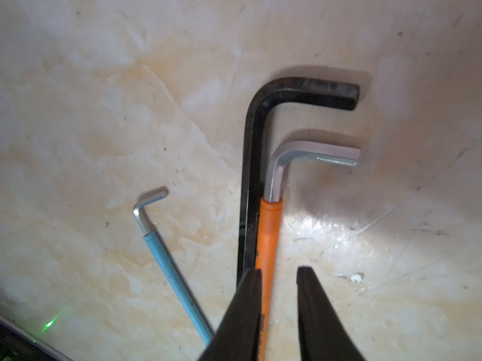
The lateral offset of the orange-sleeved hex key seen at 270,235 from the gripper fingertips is 0.003 m to the left.
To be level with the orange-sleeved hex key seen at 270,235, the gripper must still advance 0.027 m.
